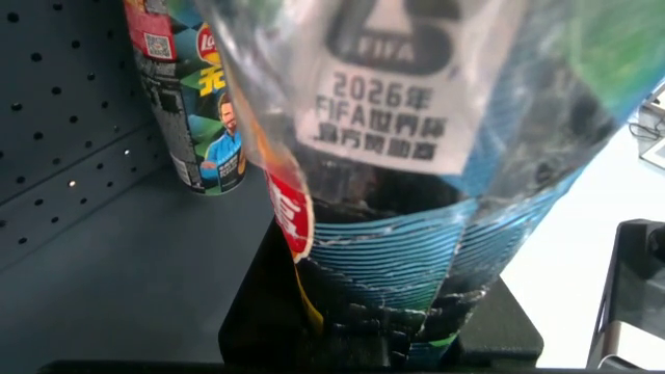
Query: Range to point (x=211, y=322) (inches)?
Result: About 8.8in.
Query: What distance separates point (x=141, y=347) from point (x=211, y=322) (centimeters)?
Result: About 4.1cm.
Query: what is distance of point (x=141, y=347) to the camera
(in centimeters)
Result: About 20.7cm.
